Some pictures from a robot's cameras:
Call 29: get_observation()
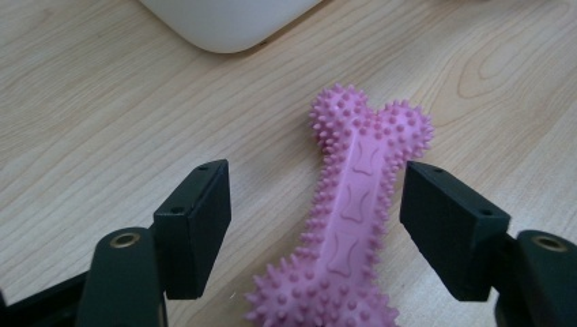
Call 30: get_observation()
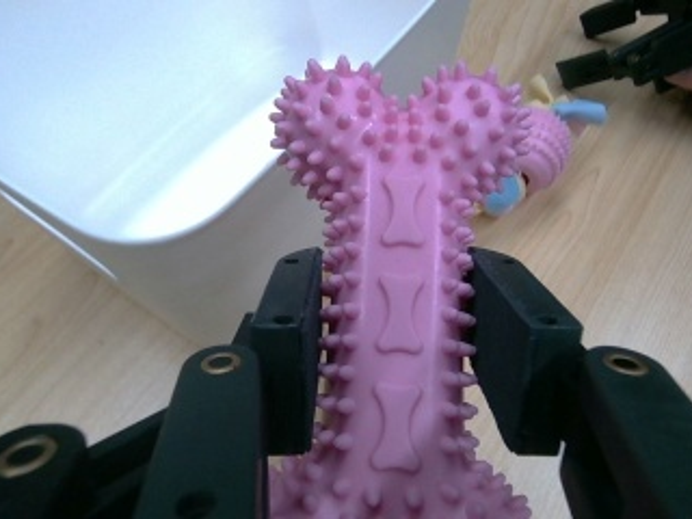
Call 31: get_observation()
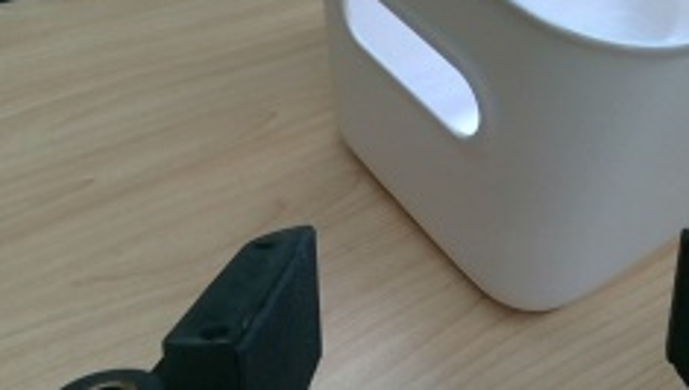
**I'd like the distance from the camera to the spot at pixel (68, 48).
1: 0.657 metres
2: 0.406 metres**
2

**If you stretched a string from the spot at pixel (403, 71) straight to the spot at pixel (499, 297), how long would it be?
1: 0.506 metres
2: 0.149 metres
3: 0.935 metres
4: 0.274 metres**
2

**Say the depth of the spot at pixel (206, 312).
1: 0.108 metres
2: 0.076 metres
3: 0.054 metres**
2

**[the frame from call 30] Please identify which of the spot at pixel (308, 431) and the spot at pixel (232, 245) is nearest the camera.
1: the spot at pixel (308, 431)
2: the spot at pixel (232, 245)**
1

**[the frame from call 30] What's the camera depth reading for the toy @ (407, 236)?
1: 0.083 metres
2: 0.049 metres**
1

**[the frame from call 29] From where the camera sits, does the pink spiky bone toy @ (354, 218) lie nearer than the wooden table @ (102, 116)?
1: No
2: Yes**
2

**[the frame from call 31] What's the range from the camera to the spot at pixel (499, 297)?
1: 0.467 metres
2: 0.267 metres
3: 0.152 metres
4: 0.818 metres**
2

